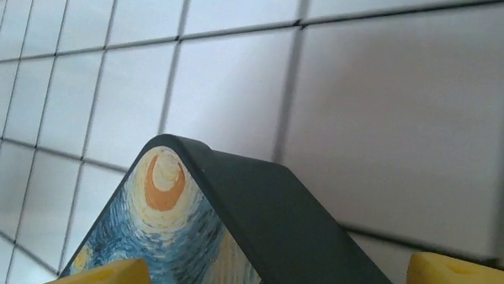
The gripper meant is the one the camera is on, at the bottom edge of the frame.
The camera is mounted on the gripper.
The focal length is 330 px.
Seen from my wrist camera, is the blue painting-print box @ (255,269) above or below my line, and how far? A rough figure will do. -> Up by 1 cm
Depth reading at the blue painting-print box? A rough figure will do. -> 8 cm
